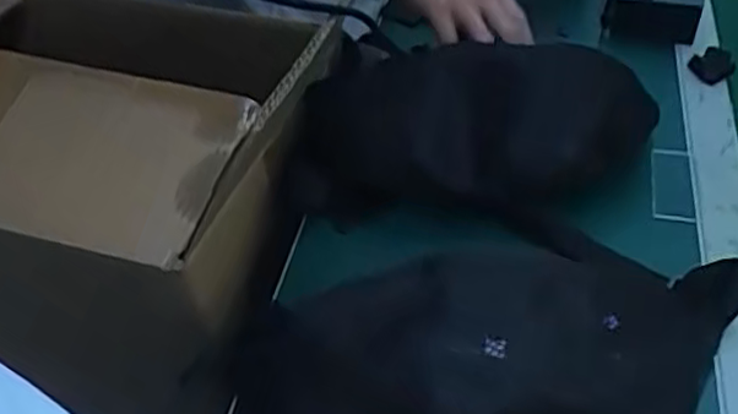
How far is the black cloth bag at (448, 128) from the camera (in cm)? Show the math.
Edge pixels: (296, 138), (659, 117)
True size ≈ 29.9 cm
Apparent size = √((659 - 296)² + (138 - 117)²) = 364 px
Focal length ≈ 770 px
Distance from the camera = focal length · true size / apparent size = 770 · 29.9 / 364 = 63.2 cm
